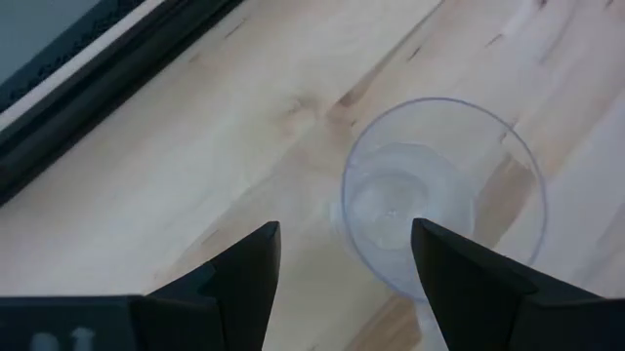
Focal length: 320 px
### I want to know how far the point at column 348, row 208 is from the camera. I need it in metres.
Roughly 0.186 metres

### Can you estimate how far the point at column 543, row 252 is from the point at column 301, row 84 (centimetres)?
Roughly 17.8 centimetres

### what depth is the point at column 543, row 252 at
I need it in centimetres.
Roughly 18.7 centimetres

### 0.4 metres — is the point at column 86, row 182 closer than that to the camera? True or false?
True

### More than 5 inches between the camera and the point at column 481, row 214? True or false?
True

